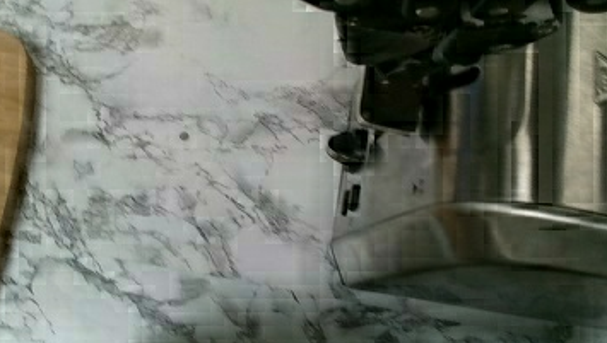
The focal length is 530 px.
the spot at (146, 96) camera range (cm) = 35.0
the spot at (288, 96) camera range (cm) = 37.2
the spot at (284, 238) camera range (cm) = 34.9
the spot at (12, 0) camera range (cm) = 34.6
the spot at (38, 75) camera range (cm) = 33.8
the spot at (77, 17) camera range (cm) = 35.2
